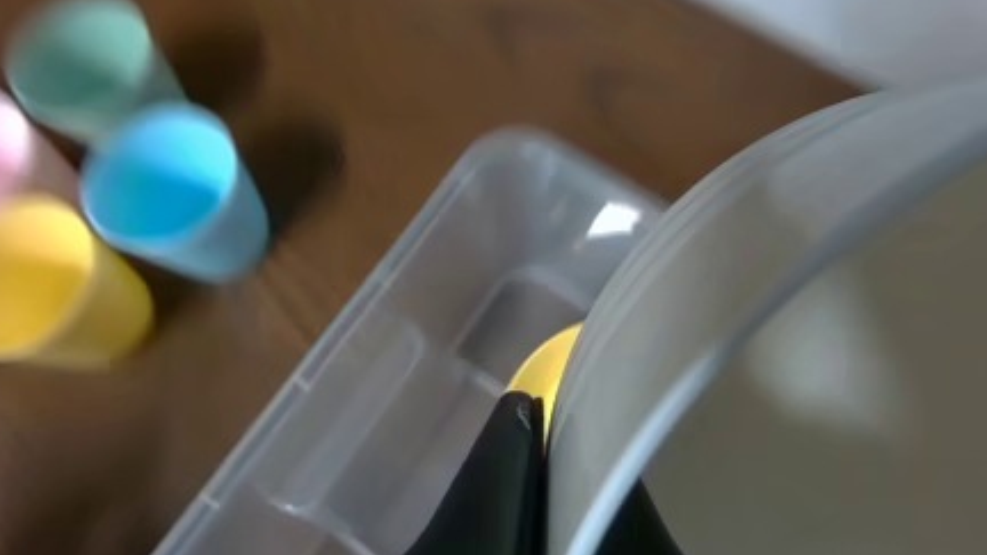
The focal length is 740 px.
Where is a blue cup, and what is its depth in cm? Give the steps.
Location: (170, 195)
Edge pixels: (130, 119), (212, 282)
Span in the image = √((212 - 130)² + (282 - 119)²) = 182 px
True span ≈ 9.8 cm
Depth = focal length · true span / span in the image = 740 · 9.8 / 182 = 39.8 cm
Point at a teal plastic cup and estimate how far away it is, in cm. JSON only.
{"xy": [87, 71], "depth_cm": 42.9}
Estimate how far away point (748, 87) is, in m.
0.485
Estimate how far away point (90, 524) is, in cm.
37.9
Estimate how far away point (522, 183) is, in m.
0.330
